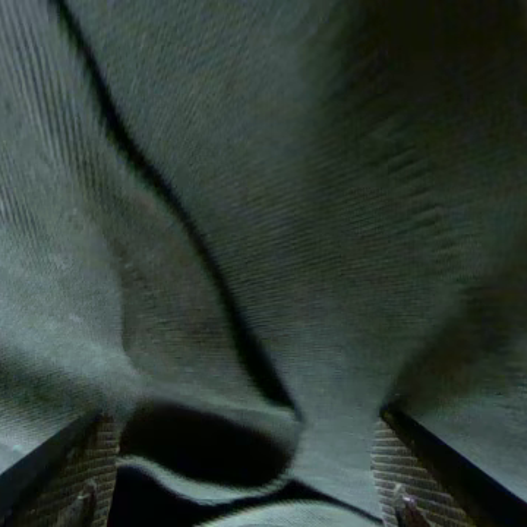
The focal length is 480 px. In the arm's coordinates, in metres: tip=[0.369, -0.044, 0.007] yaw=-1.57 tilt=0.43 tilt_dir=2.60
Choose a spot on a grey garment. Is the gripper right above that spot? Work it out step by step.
Grey garment: pixel (204, 211)
Where the gripper would land: (252, 394)
Offset right in the image: about -0.009 m
Offset up in the image: about 0.046 m
Image right, in the arm's axes = (cos(yaw), sin(yaw)) = (cos(-1.57), sin(-1.57)) = (0.001, -1.000)
Image up, in the arm's axes = (-sin(yaw), cos(yaw)) = (1.000, 0.001)
Move = offset right * image right + offset up * image up = -0.009 * (0.001, -1.000) + 0.046 * (1.000, 0.001) = (0.046, 0.009) m
New position = tip + move = (0.369, -0.044) + (0.046, 0.009) = (0.415, -0.035) m
Distance to move = sqrt(0.046^2 + 0.009^2) = 0.047 m
Lined up (within 0.02 m)? 0.047 >= 0.02, so no
